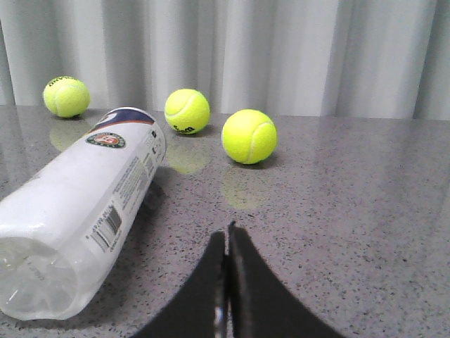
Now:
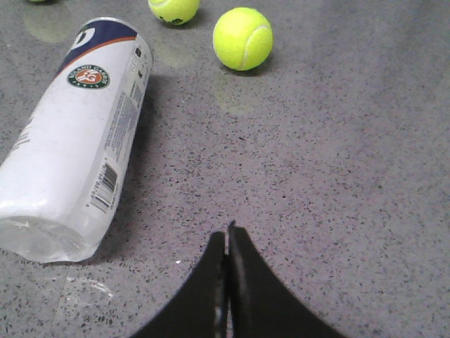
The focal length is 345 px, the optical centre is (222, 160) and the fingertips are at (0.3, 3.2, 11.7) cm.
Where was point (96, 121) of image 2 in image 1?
[108, 169]
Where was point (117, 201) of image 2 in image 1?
[118, 248]
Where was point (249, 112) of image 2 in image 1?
[257, 195]
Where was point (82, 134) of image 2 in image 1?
[93, 176]
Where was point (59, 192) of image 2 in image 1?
[60, 217]
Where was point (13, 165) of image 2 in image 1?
[18, 194]
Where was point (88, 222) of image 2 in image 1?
[85, 255]
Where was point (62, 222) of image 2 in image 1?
[57, 248]
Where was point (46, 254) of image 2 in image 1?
[27, 307]
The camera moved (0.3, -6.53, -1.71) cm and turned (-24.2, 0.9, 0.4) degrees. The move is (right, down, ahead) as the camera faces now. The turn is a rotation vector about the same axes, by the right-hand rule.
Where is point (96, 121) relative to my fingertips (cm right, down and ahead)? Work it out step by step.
Match in image 1: (108, 169)
Lens distortion: small
Without the rotation = (108, 169) rotated by (24.2, -0.9, -0.4) degrees = (92, 16)
Parallax in y = 16 - 121 = -105 px
Pixels from centre = 16 - 160 = -144 px
Depth = (focal length * move down - pixels from centre * move ahead) / parallax = (345 * (-6.53) - (-144) * (-1.71)) / (-105) = (-2252.85 - 246.24) / (-105) = -2499.09 / (-105) = 23.8 cm
Right of the camera = (x - centre x) * depth / focal length = (96 - 222) * 23.8 / 345 = -8.7 cm
Down from the camera = (y - centre y) * depth / focal length = (121 - 160) * 23.8 / 345 = -2.7 cm
Offset = (right, down, depth) - fingertips = (-8.7, -2.7, 23.8) - (0.3, 3.2, 11.7) = (-9.0, -5.9, 12.1) cm
Would closing now pinch that exact spot? no
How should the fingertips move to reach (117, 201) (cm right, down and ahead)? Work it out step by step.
Match in image 1: (118, 248)
Lens distortion: small
Without the rotation = (118, 248) rotated by (24.2, -0.9, -0.4) degrees = (114, 101)
Parallax in y = 101 - 201 = -100 px
Pixels from centre = 101 - 160 = -59 px
Depth = (focal length * move down - pixels from centre * move ahead) / parallax = (345 * (-6.53) - (-59) * (-1.71)) / (-100) = (-2252.85 - 100.89) / (-100) = -2353.74 / (-100) = 23.5 cm
Right of the camera = (x - centre x) * depth / focal length = (117 - 222) * 23.5 / 345 = -7.2 cm
Down from the camera = (y - centre y) * depth / focal length = (201 - 160) * 23.5 / 345 = 2.8 cm
Offset = (right, down, depth) - fingertips = (-7.2, 2.8, 23.5) - (0.3, 3.2, 11.7) = (-7.5, -0.4, 11.8) cm
Would closing now pinch that exact spot? no
